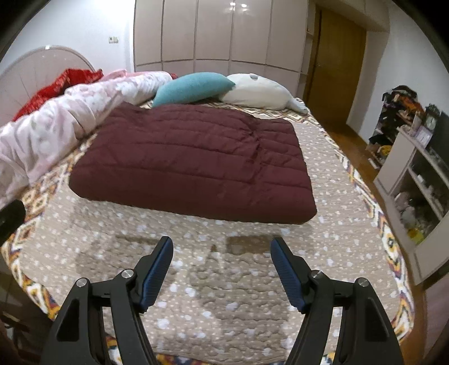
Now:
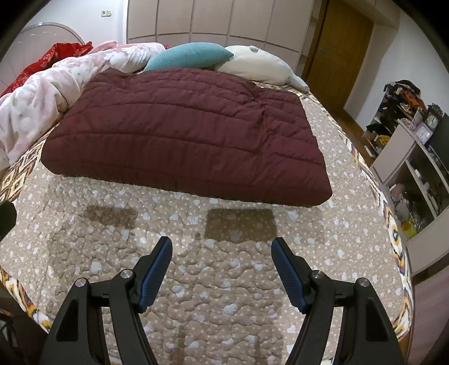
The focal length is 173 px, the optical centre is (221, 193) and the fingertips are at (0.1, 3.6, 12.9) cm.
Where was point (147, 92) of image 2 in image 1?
[161, 132]
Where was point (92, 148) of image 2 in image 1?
[118, 179]
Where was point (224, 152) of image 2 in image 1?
[225, 184]
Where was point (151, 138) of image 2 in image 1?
[168, 174]
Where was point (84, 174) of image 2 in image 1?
[108, 199]
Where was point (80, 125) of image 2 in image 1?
[105, 158]
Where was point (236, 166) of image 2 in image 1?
[235, 194]
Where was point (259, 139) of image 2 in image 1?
[254, 170]
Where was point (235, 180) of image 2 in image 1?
[234, 205]
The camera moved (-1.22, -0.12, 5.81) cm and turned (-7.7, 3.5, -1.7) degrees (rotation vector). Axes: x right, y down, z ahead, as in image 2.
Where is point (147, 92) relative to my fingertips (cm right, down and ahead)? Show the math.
Same point in image 1: (161, 132)
Lens distortion: too large to triangulate
Estimated depth ≈ 21.4 cm
Right of the camera ≈ -11.4 cm
Down from the camera ≈ -15.4 cm
Offset = (right, down, depth) − fingertips = (-11.4, -15.4, 21.4) − (0.1, 3.6, 12.9) = (-11.5, -19.0, 8.5) cm
Between the fingers? no
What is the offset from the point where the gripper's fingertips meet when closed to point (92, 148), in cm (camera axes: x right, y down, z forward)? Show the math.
Same point in image 1: (118, 179)
Lens distortion: too large to triangulate
Estimated depth ≈ 18.0 cm
Right of the camera ≈ -17.5 cm
Down from the camera ≈ -6.1 cm
Offset = (right, down, depth) − fingertips = (-17.5, -6.1, 18.0) − (0.1, 3.6, 12.9) = (-17.6, -9.7, 5.1) cm
Between the fingers? no
